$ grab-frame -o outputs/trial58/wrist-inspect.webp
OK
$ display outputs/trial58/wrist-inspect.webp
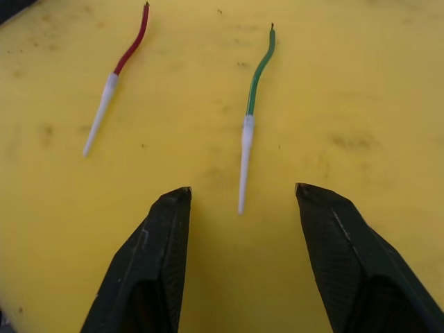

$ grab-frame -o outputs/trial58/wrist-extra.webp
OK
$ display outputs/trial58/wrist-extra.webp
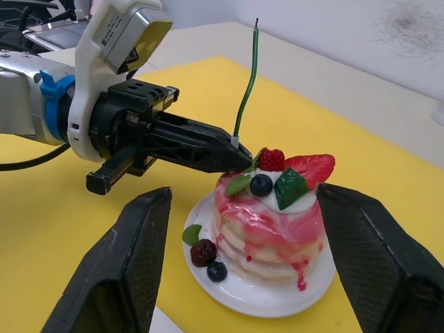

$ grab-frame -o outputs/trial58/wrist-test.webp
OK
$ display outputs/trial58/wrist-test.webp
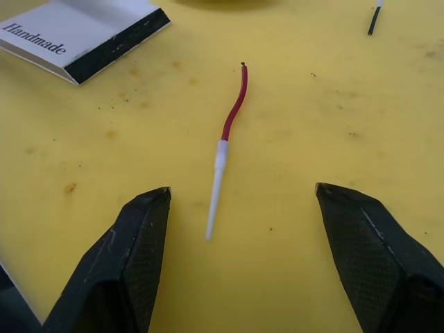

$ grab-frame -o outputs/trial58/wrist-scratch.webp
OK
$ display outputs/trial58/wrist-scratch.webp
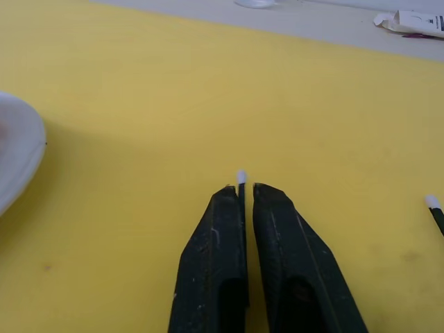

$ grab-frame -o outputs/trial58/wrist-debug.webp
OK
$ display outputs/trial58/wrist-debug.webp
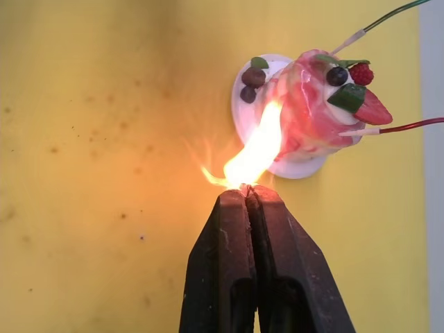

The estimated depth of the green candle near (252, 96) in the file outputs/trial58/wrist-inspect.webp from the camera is 12.9 cm.
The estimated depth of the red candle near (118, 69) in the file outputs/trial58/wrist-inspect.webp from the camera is 13.6 cm.
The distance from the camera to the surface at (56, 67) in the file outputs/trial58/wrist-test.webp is 14.4 cm.
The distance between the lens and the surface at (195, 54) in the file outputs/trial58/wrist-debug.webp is 23.1 cm.
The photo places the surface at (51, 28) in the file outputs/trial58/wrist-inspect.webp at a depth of 15.2 cm.
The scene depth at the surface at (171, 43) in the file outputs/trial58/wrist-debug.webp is 22.1 cm.
